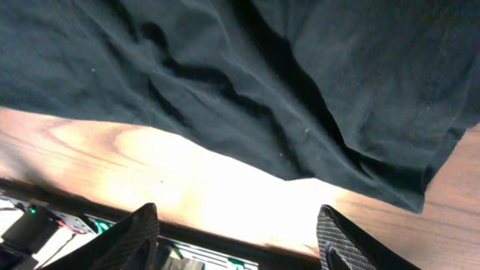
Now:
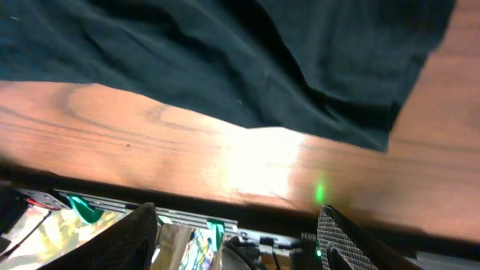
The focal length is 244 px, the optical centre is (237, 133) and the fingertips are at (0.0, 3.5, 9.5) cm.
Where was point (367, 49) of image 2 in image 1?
[406, 120]
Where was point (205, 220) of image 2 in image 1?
[226, 259]
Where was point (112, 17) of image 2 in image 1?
[177, 76]
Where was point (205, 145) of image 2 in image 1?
[238, 189]
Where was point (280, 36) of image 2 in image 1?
[324, 102]
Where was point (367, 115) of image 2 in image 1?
[401, 176]
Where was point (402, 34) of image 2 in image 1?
[441, 111]
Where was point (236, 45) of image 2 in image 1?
[282, 106]
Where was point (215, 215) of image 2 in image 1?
[236, 255]
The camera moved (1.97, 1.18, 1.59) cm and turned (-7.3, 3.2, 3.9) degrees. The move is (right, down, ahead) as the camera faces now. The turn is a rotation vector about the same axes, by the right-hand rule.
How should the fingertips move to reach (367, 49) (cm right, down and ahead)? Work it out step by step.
Match in image 1: (406, 120)
Lens distortion: small
Corrected for the turn = (406, 120) rotated by (7.3, -3.2, -3.9) degrees = (387, 79)
Disparity in y = 79 - 49 = 30 px
Pixels from centre = 79 - 133 = -54 px
Depth = (focal length * move down - pixels from centre * move ahead) / disparity = (244 * 1.18 - (-54) * 1.59) / 30 = (287.92 - (-85.86)) / 30 = 373.78 / 30 = 12.5 cm
Right of the camera = (x - centre x) * depth / focal length = (367 - 237) * 12.5 / 244 = 6.7 cm
Down from the camera = (y - centre y) * depth / focal length = (49 - 133) * 12.5 / 244 = -4.3 cm
Offset = (right, down, depth) - fingertips = (6.7, -4.3, 12.5) - (0.0, 3.5, 9.5) = (6.7, -7.8, 3.0) cm
Is that point where the fingertips would close? no
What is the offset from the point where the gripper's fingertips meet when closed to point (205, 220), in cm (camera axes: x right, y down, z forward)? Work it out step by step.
Match in image 1: (226, 259)
Lens distortion: small
Corrected for the turn = (226, 259) rotated by (7.3, -3.2, -3.9) degrees = (220, 223)
Disparity in x = 220 - 205 = 15 px
Pixels from centre = 220 - 237 = -17 px
Depth = (focal length * move right - pixels from centre * move ahead) / disparity = (244 * 1.97 - (-17) * 1.59) / 15 = (480.68 - (-27.03)) / 15 = 507.71 / 15 = 33.8 cm
Right of the camera = (x - centre x) * depth / focal length = (205 - 237) * 33.8 / 244 = -4.4 cm
Down from the camera = (y - centre y) * depth / focal length = (220 - 133) * 33.8 / 244 = 12.1 cm
Offset = (right, down, depth) - fingertips = (-4.4, 12.1, 33.8) - (0.0, 3.5, 9.5) = (-4.4, 8.6, 24.3) cm
Is that point where the fingertips would close? no
